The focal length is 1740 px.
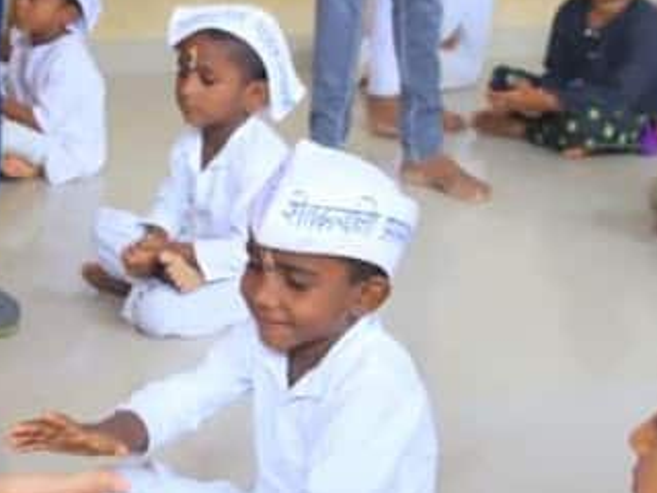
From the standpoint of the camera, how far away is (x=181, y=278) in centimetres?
326

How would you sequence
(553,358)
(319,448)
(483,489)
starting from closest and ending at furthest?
(319,448) < (483,489) < (553,358)

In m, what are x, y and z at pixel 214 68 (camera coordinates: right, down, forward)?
(-0.22, -0.34, 3.32)

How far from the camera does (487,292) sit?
142 inches

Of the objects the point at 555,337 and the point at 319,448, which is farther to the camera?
the point at 555,337

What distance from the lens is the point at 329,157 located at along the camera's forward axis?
7.54ft

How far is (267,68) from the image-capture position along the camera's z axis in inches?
131

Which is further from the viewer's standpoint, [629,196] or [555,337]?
[629,196]

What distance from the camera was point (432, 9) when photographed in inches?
165

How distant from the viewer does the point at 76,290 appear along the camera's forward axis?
3526mm

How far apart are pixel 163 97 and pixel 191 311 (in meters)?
1.91

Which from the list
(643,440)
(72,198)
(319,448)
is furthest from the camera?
(72,198)

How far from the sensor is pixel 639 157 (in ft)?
15.5

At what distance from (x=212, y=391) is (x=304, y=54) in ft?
10.9

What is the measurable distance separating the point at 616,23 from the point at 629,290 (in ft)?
4.71

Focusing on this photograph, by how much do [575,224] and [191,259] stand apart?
117 cm

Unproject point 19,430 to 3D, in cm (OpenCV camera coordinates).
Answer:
(-38, 23, 212)

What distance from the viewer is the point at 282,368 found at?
2341 mm

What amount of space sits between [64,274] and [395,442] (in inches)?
60.8

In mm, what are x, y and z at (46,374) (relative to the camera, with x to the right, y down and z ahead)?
(-506, 230, 3083)

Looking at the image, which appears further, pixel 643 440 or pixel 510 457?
pixel 510 457

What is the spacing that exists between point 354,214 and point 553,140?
2.57 meters

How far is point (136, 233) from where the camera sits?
340cm
